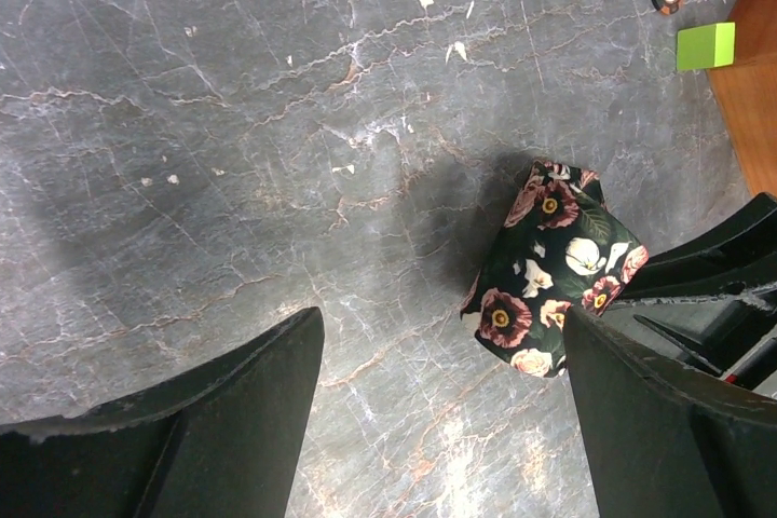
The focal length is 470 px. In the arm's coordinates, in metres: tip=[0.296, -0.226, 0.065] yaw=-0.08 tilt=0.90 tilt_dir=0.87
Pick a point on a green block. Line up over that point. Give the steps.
Green block: pixel (703, 42)
Going straight down, the gripper lands at: (363, 285)
Offset right in the picture ≈ 0.224 m
Offset up in the picture ≈ 0.122 m
Picture right, in the arm's axes = (cos(yaw), sin(yaw)) = (cos(-0.08), sin(-0.08)) = (0.997, -0.080)
Picture up, in the arm's axes = (-sin(yaw), cos(yaw)) = (0.080, 0.997)
Move = offset right × picture right + offset up × picture up = 0.224 × (0.997, -0.080) + 0.122 × (0.080, 0.997) = (0.233, 0.104) m
New position = tip + move = (0.296, -0.226) + (0.233, 0.104) = (0.529, -0.122) m
Distance to move = √(0.233² + 0.104²) = 0.255 m
Lined up to begin with (within 0.02 m)? 0.255 ≥ 0.02, so no
